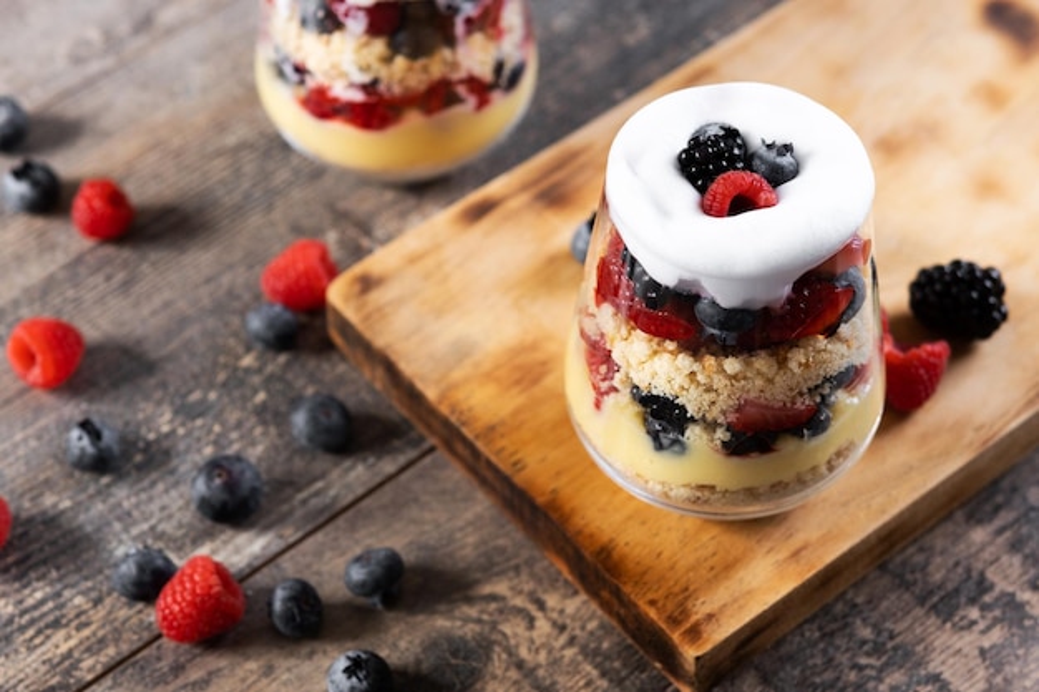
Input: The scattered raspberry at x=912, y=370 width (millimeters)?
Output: 17 mm.
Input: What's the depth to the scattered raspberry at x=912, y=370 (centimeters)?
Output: 55.2 cm.
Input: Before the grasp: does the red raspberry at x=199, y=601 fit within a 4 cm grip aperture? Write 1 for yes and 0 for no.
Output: 1
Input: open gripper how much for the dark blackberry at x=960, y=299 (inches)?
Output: 0.8 in.
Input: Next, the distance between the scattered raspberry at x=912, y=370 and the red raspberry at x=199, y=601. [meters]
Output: 0.185 m.
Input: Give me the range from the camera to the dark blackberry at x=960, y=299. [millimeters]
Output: 560 mm.
